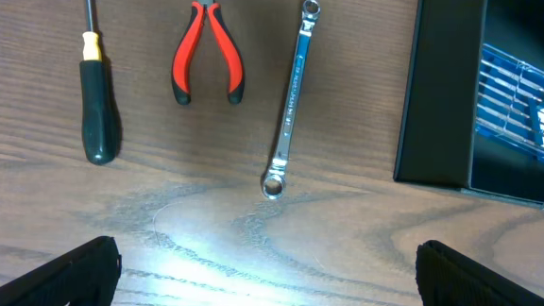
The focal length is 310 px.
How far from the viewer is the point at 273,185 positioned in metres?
0.247

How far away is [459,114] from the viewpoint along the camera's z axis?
0.201 metres

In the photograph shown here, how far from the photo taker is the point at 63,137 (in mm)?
229

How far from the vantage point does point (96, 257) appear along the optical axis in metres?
0.084

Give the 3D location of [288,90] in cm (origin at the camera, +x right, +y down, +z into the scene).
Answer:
(1.3, -5.1, 24.9)

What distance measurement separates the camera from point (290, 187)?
0.822ft

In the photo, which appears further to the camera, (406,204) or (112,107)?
(406,204)

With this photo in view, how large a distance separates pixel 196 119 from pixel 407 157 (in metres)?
0.173

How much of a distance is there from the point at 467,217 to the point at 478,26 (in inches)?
6.34

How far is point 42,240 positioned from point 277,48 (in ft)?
0.764

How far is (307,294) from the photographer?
0.815ft

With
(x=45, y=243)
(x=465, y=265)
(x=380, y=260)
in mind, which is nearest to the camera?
(x=465, y=265)

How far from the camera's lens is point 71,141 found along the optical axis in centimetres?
23.0

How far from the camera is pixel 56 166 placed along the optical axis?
0.746 feet

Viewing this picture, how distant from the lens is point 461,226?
0.269m

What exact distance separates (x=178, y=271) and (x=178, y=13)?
0.204 metres

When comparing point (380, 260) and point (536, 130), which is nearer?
point (380, 260)

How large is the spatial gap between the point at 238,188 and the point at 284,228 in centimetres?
4.9

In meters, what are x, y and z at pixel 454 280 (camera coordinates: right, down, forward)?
(0.046, 0.032, 0.078)

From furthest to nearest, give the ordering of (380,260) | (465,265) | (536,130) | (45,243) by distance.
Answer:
1. (536,130)
2. (380,260)
3. (45,243)
4. (465,265)

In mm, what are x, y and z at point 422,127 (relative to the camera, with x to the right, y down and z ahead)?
(117, -20, 239)

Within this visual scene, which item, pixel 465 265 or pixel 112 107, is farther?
pixel 112 107
